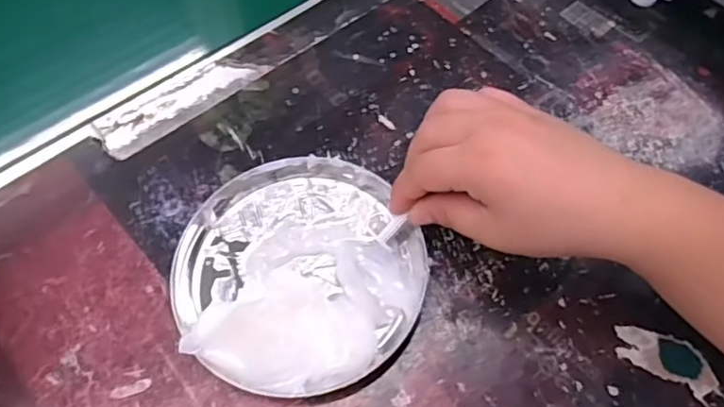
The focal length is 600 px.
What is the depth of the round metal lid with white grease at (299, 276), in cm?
31.1
